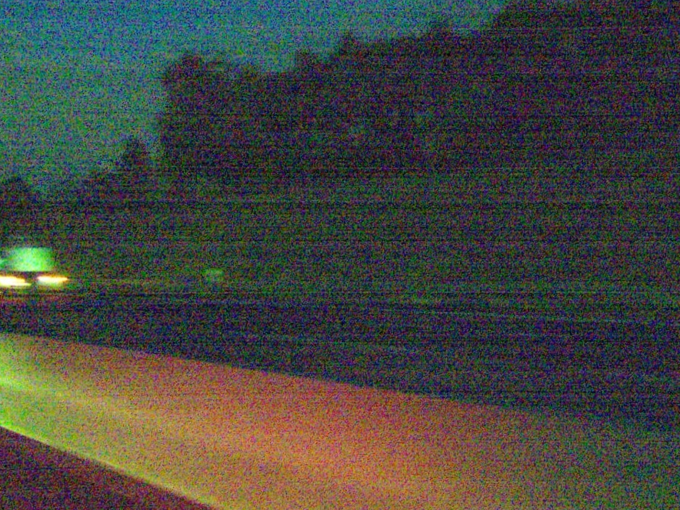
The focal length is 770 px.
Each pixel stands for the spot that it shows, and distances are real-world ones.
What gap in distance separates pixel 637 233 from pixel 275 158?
55109mm

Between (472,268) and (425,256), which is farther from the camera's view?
(425,256)

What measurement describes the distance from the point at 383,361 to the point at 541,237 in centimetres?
2164

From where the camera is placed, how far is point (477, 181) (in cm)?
4293

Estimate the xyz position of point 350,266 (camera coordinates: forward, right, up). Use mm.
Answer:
(39531, 601, -559)

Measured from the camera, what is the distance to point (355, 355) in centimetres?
1329

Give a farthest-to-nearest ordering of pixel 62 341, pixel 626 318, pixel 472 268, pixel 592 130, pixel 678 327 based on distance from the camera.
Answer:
pixel 592 130, pixel 472 268, pixel 626 318, pixel 678 327, pixel 62 341

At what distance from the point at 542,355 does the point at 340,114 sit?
68.4m

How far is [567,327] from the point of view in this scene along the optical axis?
57.3 ft

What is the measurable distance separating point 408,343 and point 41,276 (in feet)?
100

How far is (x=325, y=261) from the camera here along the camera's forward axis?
42.1m

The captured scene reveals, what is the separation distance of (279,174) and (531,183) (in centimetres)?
4364

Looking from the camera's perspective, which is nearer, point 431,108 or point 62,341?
point 62,341

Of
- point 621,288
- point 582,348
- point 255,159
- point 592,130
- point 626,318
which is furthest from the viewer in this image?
point 255,159

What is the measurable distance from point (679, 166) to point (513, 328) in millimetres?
19114

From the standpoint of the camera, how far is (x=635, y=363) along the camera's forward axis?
35.7 ft

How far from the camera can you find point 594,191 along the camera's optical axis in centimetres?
3416

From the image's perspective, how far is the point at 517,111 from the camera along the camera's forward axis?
2734 inches

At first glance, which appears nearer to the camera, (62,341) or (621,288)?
(62,341)

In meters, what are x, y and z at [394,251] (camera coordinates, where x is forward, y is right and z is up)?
(38.61, 2.74, 0.13)

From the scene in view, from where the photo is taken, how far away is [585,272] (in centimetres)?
2771

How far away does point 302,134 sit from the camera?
78.6 meters

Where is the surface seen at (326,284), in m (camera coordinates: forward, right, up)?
(38.89, -0.57, -1.43)
